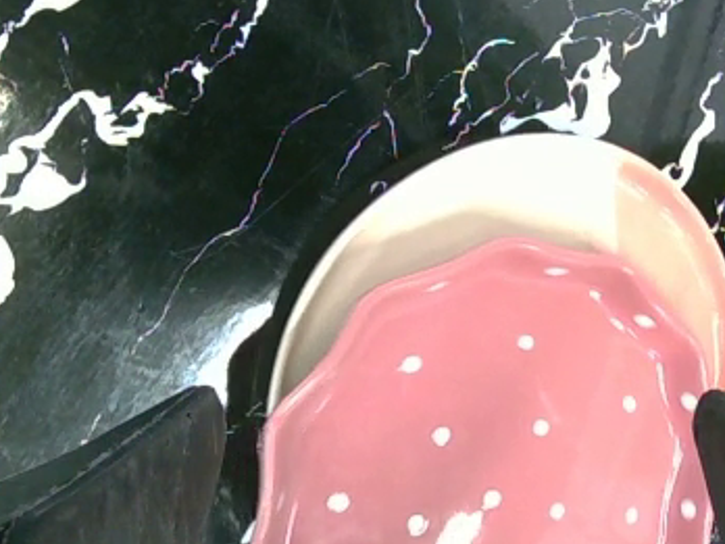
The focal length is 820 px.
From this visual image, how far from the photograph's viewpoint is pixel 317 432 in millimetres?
275

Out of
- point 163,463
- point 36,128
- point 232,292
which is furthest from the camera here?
point 232,292

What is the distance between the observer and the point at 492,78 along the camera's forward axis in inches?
11.91

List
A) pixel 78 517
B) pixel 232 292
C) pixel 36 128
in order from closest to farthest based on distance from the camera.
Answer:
pixel 78 517, pixel 36 128, pixel 232 292

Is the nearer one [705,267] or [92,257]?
[92,257]

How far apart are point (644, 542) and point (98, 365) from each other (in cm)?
21.2

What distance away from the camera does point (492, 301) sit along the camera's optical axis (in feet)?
0.95

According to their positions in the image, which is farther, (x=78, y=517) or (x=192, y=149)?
(x=192, y=149)

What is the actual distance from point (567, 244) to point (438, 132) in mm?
66

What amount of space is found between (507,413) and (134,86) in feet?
0.55

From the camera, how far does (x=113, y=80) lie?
26.7 cm

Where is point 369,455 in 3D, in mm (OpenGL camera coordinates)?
(3, -64, -284)

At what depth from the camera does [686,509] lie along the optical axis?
0.998 ft

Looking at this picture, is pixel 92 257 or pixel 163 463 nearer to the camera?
pixel 163 463

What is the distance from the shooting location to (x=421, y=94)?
0.30 meters

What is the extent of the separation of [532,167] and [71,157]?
15.5cm

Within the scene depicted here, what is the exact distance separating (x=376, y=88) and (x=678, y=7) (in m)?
0.14

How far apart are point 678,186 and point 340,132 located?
0.15 m

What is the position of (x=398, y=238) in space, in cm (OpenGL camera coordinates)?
(1.3, 1.2, -28.7)

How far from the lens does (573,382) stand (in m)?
0.30

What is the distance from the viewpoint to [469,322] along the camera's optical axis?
0.946 feet

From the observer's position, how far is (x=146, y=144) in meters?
0.27

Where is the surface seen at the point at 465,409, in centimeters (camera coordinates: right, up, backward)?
(3.8, -5.0, -29.2)
